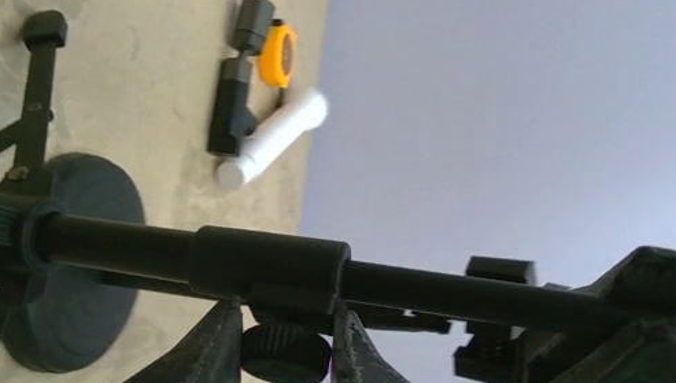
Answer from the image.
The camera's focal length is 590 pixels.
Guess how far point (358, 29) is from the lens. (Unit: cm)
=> 83.9
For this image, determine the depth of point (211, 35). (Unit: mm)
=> 443
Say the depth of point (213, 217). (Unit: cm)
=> 48.3
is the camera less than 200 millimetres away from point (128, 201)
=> No.
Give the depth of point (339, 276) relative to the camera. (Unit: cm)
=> 14.1
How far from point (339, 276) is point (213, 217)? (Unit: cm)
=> 35.7
